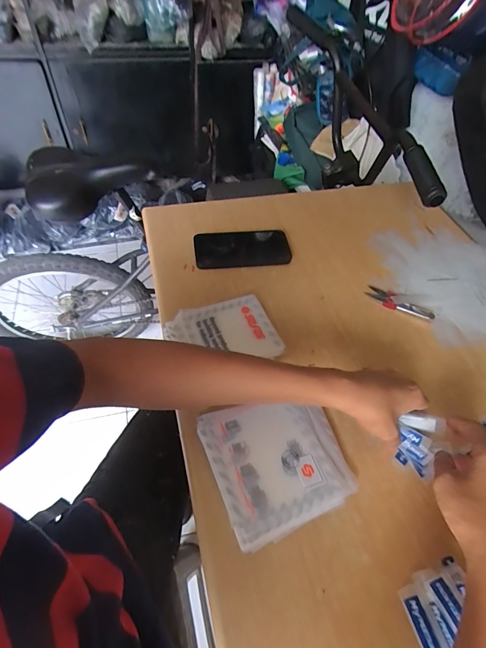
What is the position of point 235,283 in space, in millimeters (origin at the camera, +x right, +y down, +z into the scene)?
(-12, -63, 541)

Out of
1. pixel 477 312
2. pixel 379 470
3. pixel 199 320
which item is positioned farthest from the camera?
pixel 477 312

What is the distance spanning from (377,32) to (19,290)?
4.369 feet

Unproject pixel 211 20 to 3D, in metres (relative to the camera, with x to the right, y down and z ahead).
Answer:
(-0.118, -1.152, 1.322)

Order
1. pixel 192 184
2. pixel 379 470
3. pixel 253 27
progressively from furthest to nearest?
pixel 192 184 → pixel 253 27 → pixel 379 470

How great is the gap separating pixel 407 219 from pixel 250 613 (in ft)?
2.14

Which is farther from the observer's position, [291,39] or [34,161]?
[291,39]

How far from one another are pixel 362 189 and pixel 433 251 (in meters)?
0.21

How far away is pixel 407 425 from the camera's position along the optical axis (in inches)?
15.49

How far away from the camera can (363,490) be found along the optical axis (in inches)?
14.64

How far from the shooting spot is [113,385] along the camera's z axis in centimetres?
31.2

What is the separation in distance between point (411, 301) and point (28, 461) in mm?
1195

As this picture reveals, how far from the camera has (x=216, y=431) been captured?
0.38 metres

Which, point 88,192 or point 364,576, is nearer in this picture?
point 364,576

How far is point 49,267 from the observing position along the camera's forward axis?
0.90 metres

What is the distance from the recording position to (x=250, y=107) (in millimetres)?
1700

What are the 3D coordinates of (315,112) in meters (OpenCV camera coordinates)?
(0.241, -0.707, 1.163)

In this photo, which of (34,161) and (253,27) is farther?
(253,27)

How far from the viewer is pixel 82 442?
44.87 inches

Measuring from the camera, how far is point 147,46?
4.298ft

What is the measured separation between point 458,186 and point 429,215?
44.8 centimetres

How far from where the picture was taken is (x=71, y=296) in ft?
3.56

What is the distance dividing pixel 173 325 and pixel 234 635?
12.72 inches
